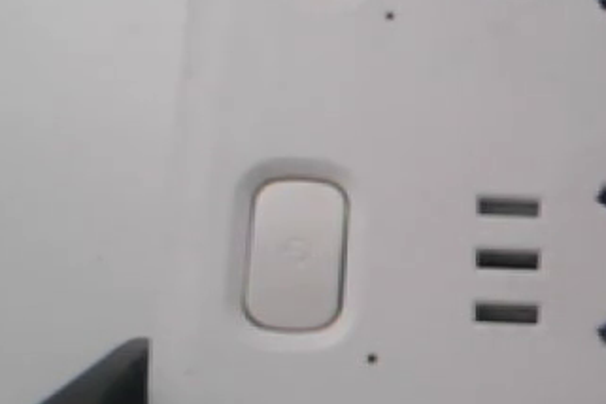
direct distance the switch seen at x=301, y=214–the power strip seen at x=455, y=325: 2.1 cm
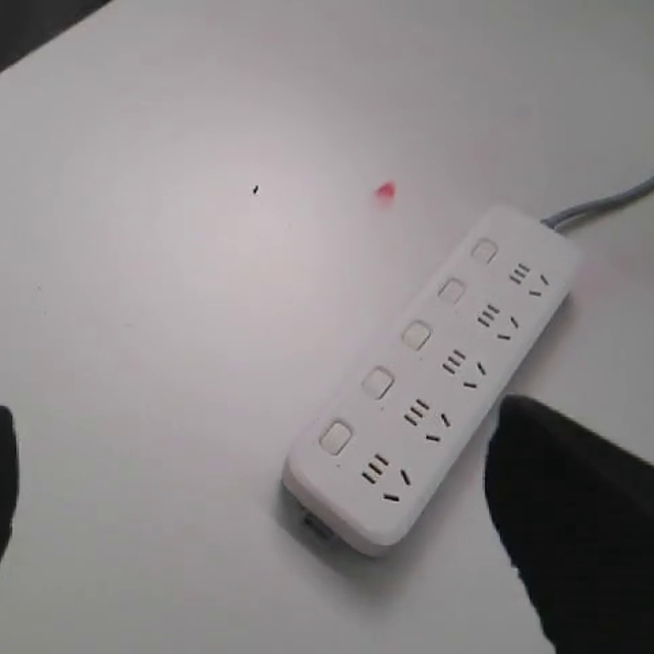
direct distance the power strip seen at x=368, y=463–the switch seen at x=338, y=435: 2.1 cm
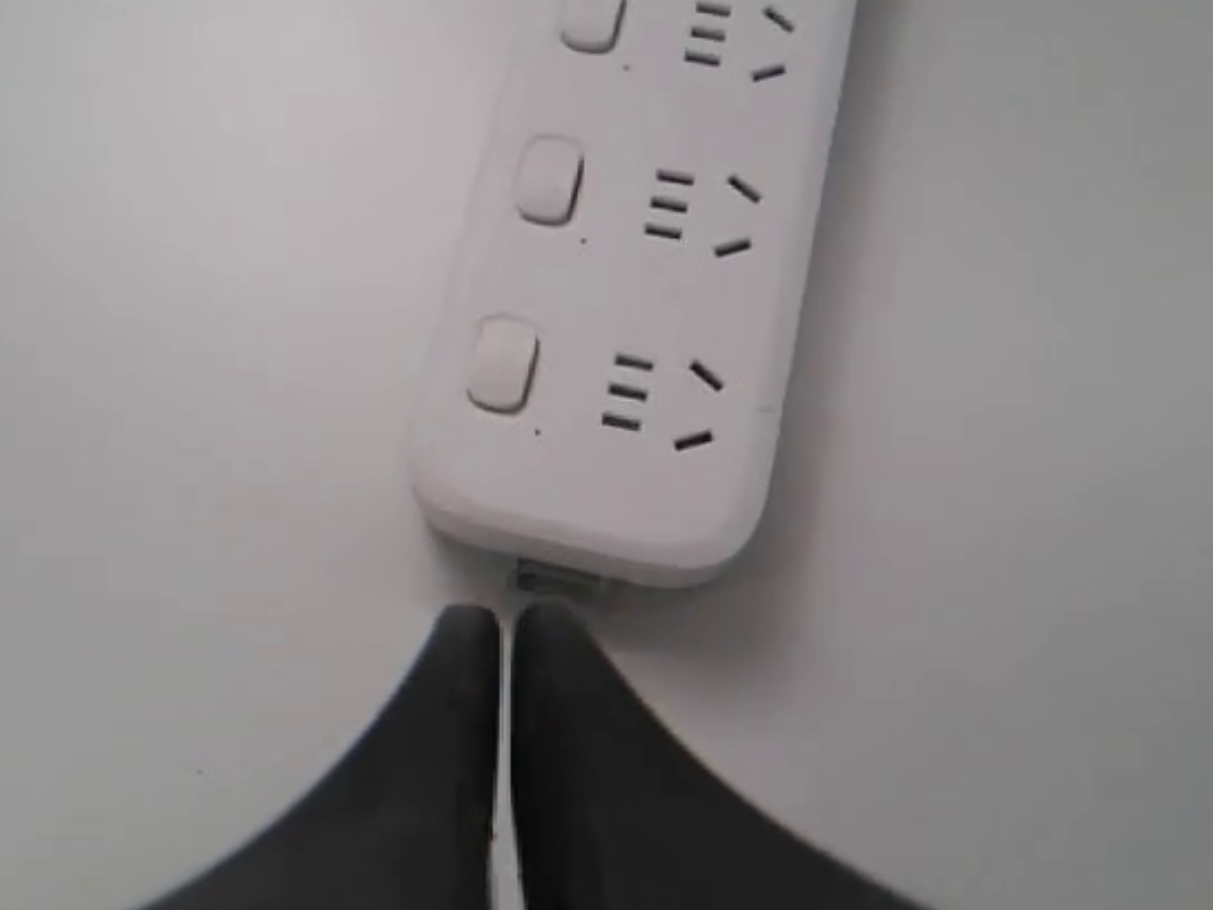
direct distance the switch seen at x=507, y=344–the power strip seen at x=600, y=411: 2.2 cm
